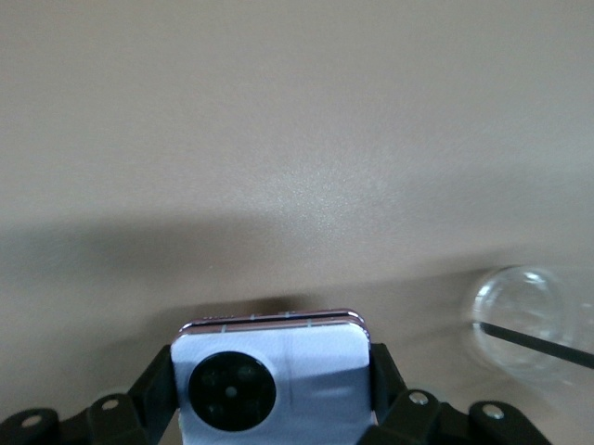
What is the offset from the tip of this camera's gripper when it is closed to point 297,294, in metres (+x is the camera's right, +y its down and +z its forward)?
(0.010, -0.023, 0.024)

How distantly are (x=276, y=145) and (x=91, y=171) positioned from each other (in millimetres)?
91

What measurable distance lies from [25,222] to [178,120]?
87mm

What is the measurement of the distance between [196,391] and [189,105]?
5.21 inches

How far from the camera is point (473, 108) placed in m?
0.203

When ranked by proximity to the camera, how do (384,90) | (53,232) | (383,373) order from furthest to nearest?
(384,90), (53,232), (383,373)

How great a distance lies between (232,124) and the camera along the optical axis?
18.3 centimetres

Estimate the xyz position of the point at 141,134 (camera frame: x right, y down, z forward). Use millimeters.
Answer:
(-78, -44, 177)

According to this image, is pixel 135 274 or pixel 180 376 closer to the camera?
pixel 180 376

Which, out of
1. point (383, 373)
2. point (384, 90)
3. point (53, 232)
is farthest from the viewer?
point (384, 90)

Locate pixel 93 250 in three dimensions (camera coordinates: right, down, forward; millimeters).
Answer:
(-100, 13, 173)

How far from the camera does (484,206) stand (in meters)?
0.204

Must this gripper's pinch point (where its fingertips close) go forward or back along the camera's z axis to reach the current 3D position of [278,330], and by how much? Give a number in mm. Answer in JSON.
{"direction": "back", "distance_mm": 32}

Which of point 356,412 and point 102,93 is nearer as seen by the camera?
point 356,412

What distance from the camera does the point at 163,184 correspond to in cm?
17.8

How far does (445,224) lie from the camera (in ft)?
0.658

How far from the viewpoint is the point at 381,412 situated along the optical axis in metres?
0.124

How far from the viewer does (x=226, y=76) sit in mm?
183

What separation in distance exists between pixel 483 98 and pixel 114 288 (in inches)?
8.79

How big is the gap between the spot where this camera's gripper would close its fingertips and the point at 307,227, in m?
0.065

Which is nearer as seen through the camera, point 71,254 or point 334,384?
point 334,384

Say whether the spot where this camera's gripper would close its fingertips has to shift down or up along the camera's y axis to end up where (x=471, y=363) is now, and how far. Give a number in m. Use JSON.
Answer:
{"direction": "down", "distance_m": 0.020}

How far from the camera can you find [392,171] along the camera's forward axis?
19.6 centimetres

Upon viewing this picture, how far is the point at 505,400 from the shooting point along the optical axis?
0.206 m

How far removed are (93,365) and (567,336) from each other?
0.262 metres

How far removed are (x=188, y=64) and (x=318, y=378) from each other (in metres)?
0.159

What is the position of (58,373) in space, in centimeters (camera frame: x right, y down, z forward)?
(-11.5, 7.2, 17.0)
